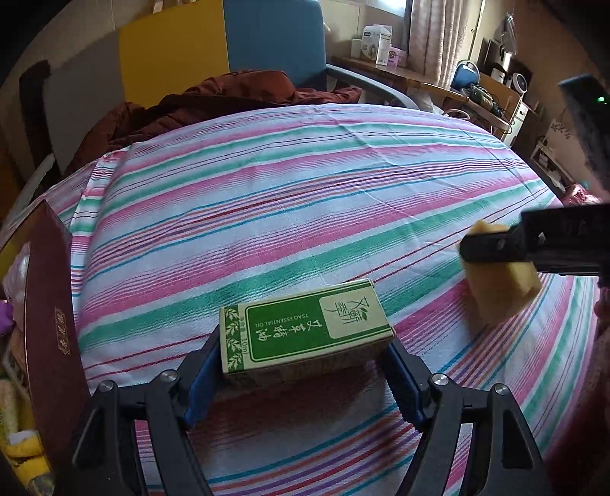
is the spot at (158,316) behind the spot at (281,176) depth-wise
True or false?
False.
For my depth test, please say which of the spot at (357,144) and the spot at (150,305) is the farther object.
The spot at (357,144).
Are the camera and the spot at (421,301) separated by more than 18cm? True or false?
False.
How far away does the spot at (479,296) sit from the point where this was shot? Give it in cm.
11.9cm.
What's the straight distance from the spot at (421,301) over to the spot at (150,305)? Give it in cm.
17.1cm.
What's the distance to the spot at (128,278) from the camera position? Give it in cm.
12.8cm.
